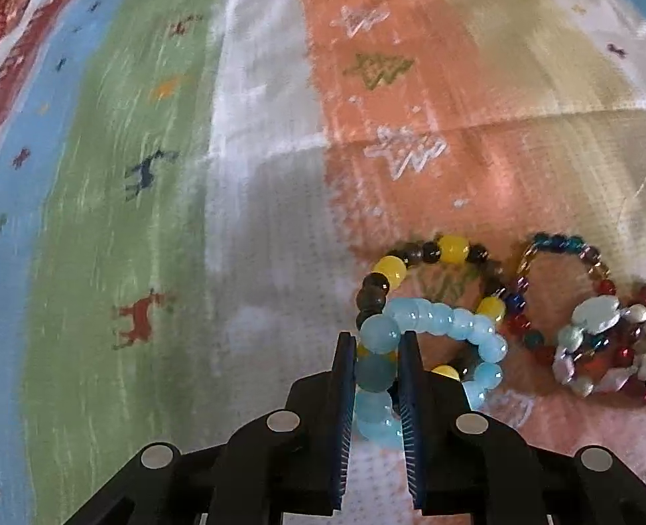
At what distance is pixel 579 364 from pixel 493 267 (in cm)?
6.0

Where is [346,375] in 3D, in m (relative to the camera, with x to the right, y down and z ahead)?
(0.005, 0.027, 0.096)

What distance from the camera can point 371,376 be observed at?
0.396 ft

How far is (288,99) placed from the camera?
0.228 metres

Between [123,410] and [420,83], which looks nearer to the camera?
[123,410]

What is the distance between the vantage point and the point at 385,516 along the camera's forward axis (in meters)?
0.133

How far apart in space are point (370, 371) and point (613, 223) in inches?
6.00

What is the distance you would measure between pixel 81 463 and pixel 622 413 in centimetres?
24.8

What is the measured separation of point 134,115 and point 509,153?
234 mm

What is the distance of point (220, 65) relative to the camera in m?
0.251

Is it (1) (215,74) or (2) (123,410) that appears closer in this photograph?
(2) (123,410)

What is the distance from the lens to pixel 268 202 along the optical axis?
19.7cm

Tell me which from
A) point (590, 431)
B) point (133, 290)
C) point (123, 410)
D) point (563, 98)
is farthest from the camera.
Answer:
point (563, 98)

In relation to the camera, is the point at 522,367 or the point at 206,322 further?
the point at 206,322

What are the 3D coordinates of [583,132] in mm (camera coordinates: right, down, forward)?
(151, -76, 194)

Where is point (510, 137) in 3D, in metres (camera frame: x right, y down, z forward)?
(0.102, -0.069, 0.199)

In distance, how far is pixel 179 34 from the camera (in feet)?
0.910

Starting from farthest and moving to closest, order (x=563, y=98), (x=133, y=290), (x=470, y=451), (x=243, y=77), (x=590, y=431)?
(x=243, y=77), (x=563, y=98), (x=133, y=290), (x=590, y=431), (x=470, y=451)

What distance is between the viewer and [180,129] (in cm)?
22.7

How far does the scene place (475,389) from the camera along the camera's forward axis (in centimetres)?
14.3

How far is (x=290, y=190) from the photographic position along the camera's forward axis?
0.199m

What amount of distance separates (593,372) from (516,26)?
245 mm

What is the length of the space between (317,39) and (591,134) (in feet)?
0.623
